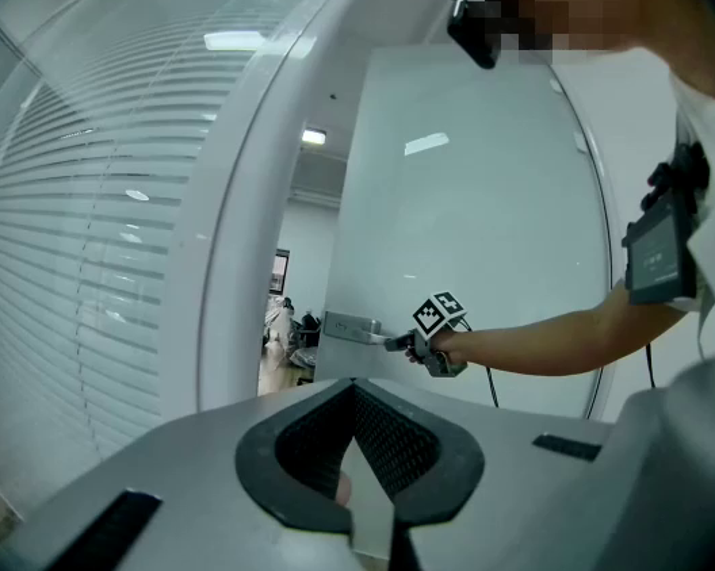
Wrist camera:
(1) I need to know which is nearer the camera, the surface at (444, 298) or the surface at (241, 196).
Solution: the surface at (241, 196)
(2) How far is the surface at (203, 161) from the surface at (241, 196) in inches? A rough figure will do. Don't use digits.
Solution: three inches
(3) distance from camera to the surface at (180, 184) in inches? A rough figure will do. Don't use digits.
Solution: six inches
